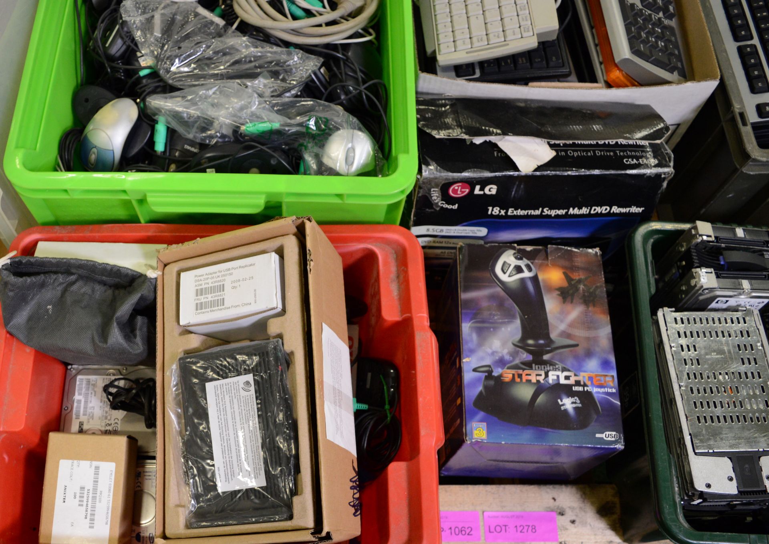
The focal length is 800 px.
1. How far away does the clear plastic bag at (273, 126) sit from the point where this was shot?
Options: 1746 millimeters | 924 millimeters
924 millimeters
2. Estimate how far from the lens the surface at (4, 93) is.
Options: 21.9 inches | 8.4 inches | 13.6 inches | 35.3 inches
35.3 inches
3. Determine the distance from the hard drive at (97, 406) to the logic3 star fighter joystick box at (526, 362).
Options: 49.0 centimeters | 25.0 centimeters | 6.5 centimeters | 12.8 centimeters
49.0 centimeters
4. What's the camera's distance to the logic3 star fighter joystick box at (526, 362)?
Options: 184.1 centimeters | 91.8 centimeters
91.8 centimeters
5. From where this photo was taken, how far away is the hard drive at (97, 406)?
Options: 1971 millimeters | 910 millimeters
910 millimeters
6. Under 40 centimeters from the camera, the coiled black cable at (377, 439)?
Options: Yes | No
No
